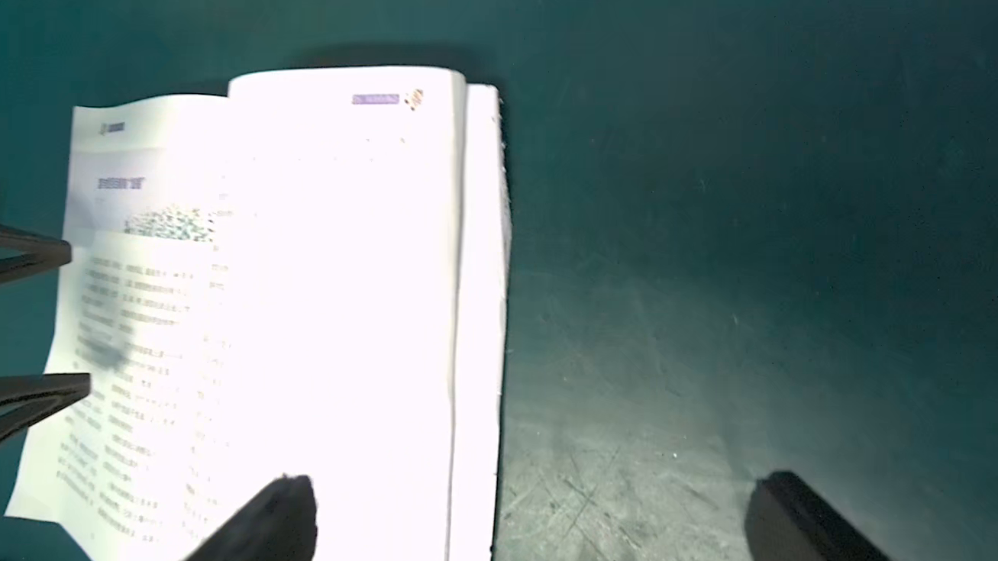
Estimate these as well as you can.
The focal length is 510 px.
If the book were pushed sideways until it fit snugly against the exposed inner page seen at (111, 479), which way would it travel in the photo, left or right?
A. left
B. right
A
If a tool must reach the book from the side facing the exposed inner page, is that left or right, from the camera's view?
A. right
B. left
B
